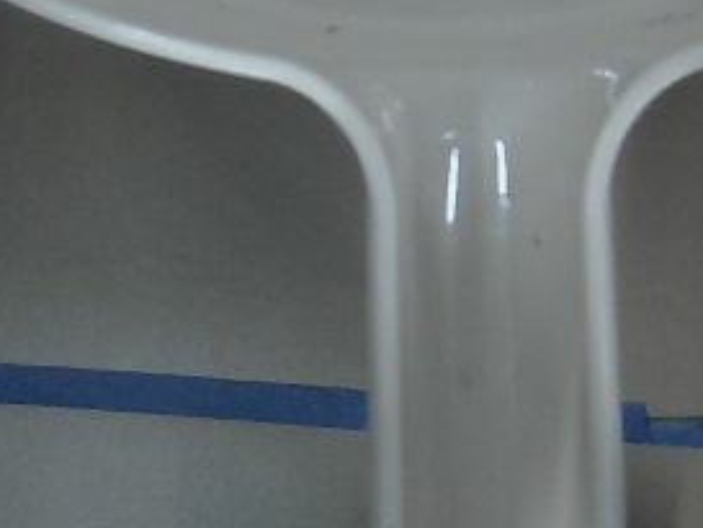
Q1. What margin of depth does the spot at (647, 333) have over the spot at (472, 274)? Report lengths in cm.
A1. Taking the spot at (472, 274) as the reference, the spot at (647, 333) is farther away by 10.7cm.

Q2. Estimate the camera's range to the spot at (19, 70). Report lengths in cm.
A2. The distance from the camera to the spot at (19, 70) is 25.9cm.

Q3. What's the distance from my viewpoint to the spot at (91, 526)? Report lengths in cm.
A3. The spot at (91, 526) sits 28.8cm from the camera.

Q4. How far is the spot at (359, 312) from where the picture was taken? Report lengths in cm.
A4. The z-distance from the camera to the spot at (359, 312) is 26.6cm.

